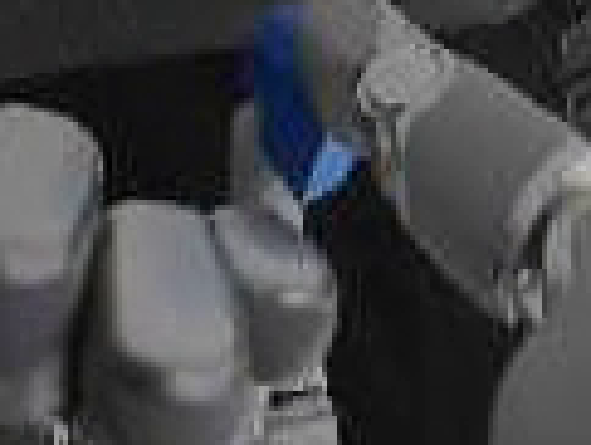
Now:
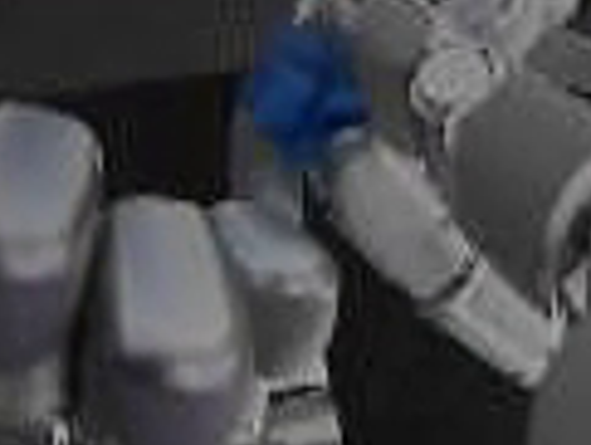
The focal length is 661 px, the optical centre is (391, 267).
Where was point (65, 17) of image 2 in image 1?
out of view
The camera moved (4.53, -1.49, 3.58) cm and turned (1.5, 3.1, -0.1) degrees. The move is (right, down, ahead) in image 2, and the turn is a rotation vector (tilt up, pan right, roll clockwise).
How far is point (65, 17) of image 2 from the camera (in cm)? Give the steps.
Match in image 1: out of view, so can't triangulate
Estimated depth ~ 28.4 cm
